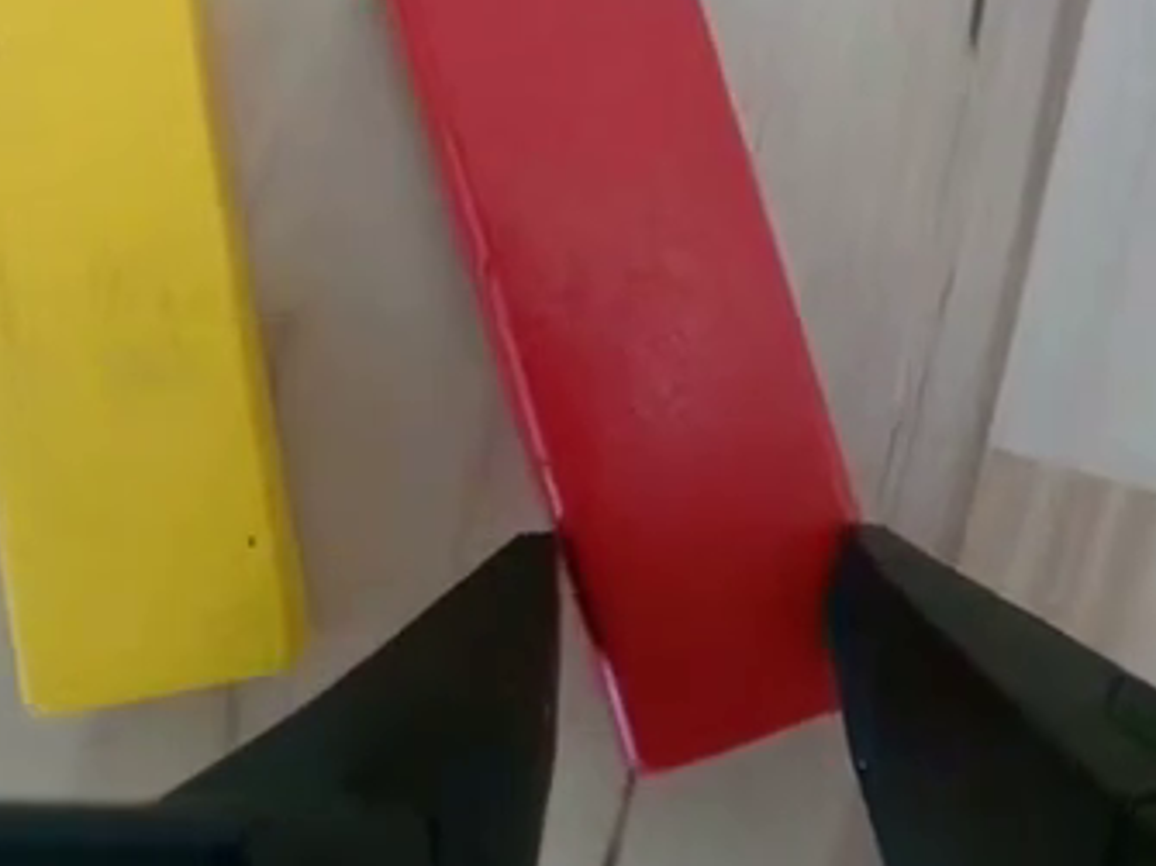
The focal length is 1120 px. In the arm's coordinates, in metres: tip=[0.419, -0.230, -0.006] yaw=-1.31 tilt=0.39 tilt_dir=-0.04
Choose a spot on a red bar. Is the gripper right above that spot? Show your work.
Red bar: pixel (633, 284)
Going straight down, the gripper lands at: (699, 583)
Gap right in the picture: about -0.008 m
Gap up in the picture: about 0.027 m
Picture right, in the arm's axes = (cos(yaw), sin(yaw)) = (cos(-1.31), sin(-1.31)) = (0.258, -0.966)
Picture up, in the arm's axes = (-sin(yaw), cos(yaw)) = (0.966, 0.258)
Move = gap right * picture right + gap up * picture up = -0.008 * (0.258, -0.966) + 0.027 * (0.966, 0.258) = (0.024, 0.015) m
Target = tip + move = (0.419, -0.230) + (0.024, 0.015) = (0.443, -0.215) m
Distance to move = sqrt(0.024^2 + 0.015^2) = 0.028 m
Lined up (within 0.02 m)? 0.028 >= 0.02, so no
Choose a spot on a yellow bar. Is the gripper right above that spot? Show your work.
Yellow bar: pixel (101, 284)
Going straight down, the gripper lands at: (699, 583)
Gap right in the picture: about -0.052 m
Gap up in the picture: about 0.027 m
Picture right, in the arm's axes = (cos(yaw), sin(yaw)) = (cos(-1.31), sin(-1.31)) = (0.258, -0.966)
Picture up, in the arm's axes = (-sin(yaw), cos(yaw)) = (0.966, 0.258)
Move = gap right * picture right + gap up * picture up = -0.052 * (0.258, -0.966) + 0.027 * (0.966, 0.258) = (0.013, 0.057) m
Target = tip + move = (0.419, -0.230) + (0.013, 0.057) = (0.432, -0.173) m
Distance to move = sqrt(0.013^2 + 0.057^2) = 0.058 m
Lined up (within 0.02 m)? 0.058 >= 0.02, so no
